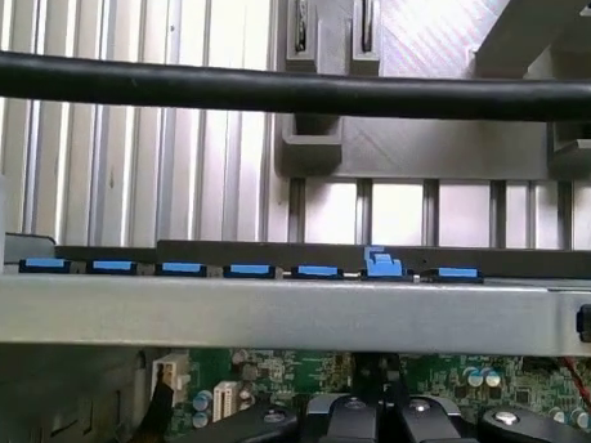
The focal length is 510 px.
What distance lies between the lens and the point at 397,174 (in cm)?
29.3

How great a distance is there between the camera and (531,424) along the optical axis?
0.101 m

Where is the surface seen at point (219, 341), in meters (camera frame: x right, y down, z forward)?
(-0.019, 0.030, 0.126)

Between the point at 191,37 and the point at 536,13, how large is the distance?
0.643 feet

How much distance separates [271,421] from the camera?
10.7 centimetres

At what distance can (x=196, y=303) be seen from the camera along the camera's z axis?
0.127 m

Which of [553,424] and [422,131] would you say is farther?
[422,131]

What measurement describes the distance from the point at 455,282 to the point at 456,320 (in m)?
0.018

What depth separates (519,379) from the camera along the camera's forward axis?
0.261 meters

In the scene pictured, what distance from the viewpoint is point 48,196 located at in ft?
1.031

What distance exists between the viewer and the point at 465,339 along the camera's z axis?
121 mm

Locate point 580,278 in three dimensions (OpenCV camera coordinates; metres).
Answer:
(0.156, 0.031, 0.264)

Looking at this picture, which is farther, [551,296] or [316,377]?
[316,377]

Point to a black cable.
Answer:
[337, 90]

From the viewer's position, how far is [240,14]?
315 millimetres

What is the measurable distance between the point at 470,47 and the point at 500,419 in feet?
0.806

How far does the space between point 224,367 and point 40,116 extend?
0.188 m

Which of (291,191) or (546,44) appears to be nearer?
(546,44)
